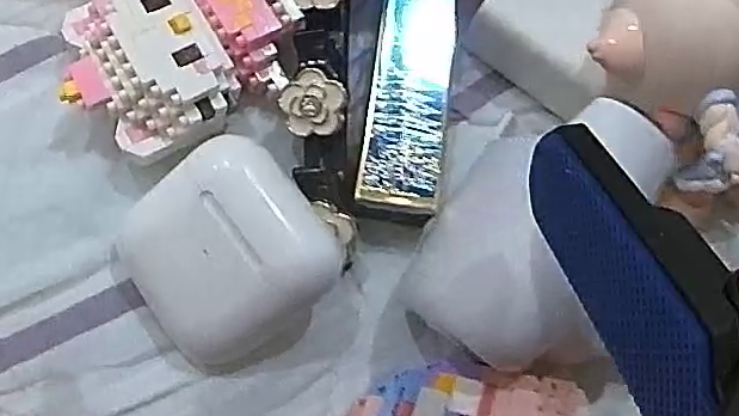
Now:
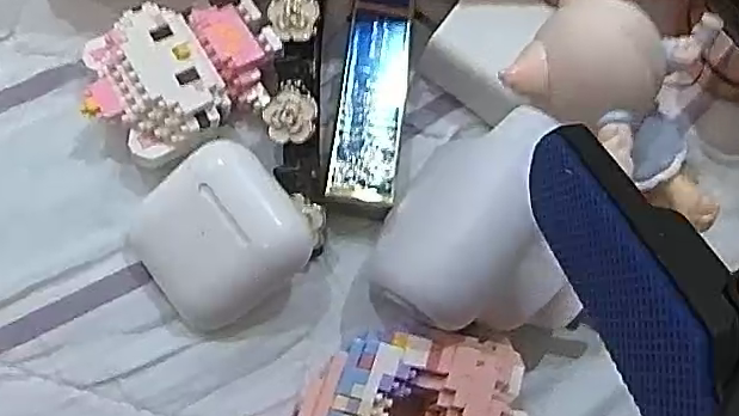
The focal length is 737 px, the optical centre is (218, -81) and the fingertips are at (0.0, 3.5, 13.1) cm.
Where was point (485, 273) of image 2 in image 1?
[548, 298]
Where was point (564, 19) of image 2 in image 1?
out of view
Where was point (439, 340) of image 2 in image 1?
[492, 381]
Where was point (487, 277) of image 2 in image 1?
[551, 304]
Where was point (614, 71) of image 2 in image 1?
[716, 43]
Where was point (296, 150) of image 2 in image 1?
[320, 144]
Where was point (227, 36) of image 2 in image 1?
[235, 5]
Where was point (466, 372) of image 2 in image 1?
out of view
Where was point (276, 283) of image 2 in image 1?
[293, 310]
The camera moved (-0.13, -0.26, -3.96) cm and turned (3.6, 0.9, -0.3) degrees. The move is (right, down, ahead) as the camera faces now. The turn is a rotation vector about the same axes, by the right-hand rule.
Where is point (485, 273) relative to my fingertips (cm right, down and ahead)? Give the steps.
Same point in image 1: (548, 298)
Lens distortion: too large to triangulate
Estimated depth ≈ 15.0 cm
Right of the camera ≈ 6.3 cm
Down from the camera ≈ 8.3 cm
Offset = (right, down, depth) - fingertips = (6.3, 8.3, 15.0) - (0.0, 3.5, 13.1) = (6.3, 4.8, 1.9) cm
Would the fingertips close on that exact spot? no
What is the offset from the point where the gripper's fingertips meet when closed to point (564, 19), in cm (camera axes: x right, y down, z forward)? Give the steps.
Same point in image 1: out of view, so can't triangulate
Estimated depth ≈ 18.9 cm
Right of the camera ≈ 9.7 cm
Down from the camera ≈ 2.8 cm
Offset = (right, down, depth) - fingertips = (9.7, 2.8, 18.9) - (0.0, 3.5, 13.1) = (9.7, -0.7, 5.8) cm
Would the fingertips close on that exact spot? no
